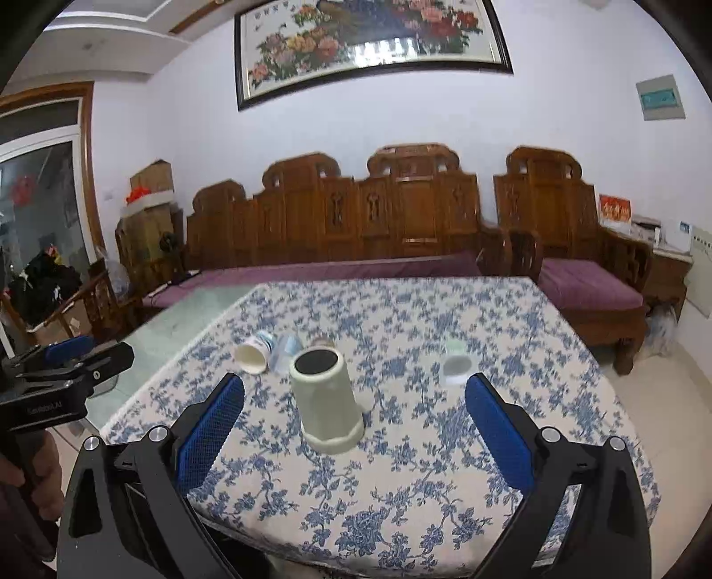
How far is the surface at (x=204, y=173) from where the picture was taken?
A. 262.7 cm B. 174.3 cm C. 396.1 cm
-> B
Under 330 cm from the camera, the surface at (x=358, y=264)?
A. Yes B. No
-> A
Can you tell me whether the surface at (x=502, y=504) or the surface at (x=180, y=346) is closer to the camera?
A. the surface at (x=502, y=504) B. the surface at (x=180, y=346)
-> A
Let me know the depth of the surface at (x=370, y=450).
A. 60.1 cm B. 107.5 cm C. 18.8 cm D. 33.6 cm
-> D
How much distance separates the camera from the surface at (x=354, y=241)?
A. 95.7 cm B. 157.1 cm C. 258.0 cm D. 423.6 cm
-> B
